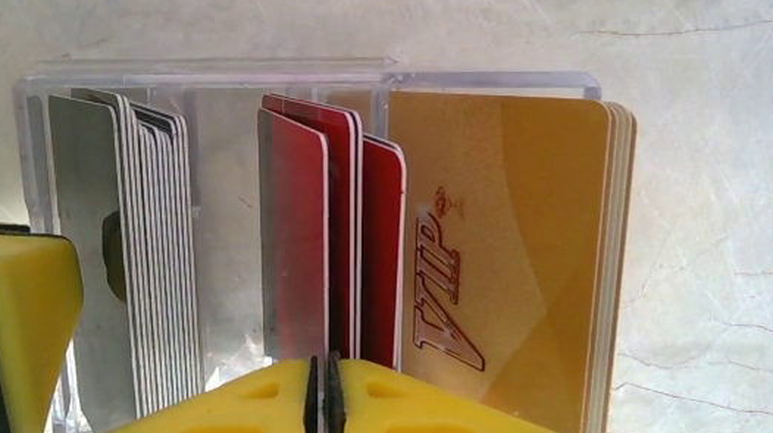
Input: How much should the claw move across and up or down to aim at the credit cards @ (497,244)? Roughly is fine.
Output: Roughly 3 cm right and 2 cm up.
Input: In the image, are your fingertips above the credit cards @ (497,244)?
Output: No.
